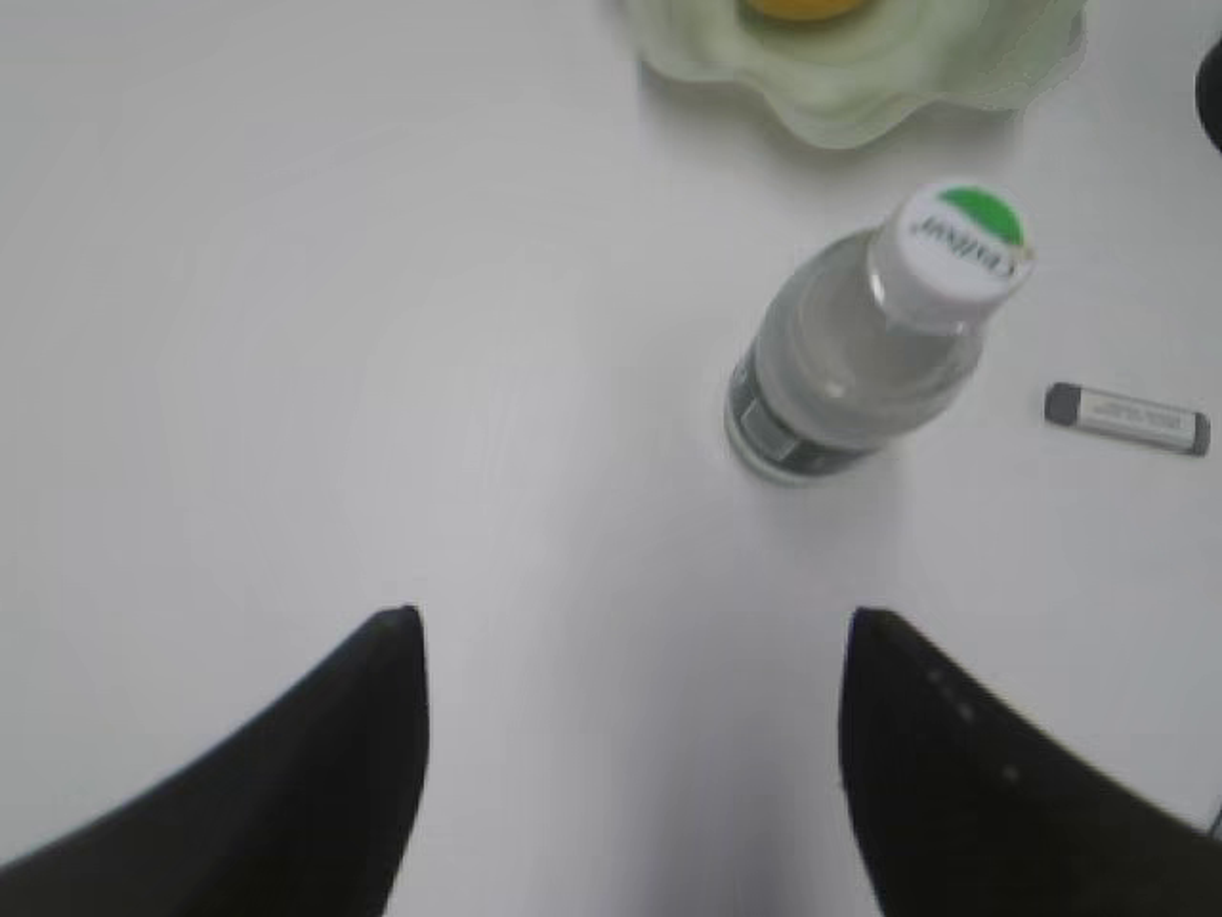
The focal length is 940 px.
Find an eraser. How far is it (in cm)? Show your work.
Location: (1072, 405)
Opposite edges: (1047, 400), (1209, 437)
Apparent size = sqrt((1209 - 1047)**2 + (437 - 400)**2) = 166 px
Real size ~ 6.2 cm
Distance = focal length * real size / apparent size = 940 * 6.2 / 166 = 35.1 cm
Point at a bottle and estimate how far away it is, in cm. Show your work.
Location: (867, 344)
Opposite edges: (826, 251), (930, 418)
Apparent size = sqrt((930 - 826)**2 + (418 - 251)**2) = 197 px
Real size ~ 5.3 cm
Distance = focal length * real size / apparent size = 940 * 5.3 / 197 = 25.3 cm
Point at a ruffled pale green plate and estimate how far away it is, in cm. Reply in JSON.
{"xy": [842, 81], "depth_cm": 38.7}
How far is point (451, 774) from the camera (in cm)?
33.9
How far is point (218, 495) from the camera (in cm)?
36.0
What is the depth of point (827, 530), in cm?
35.9
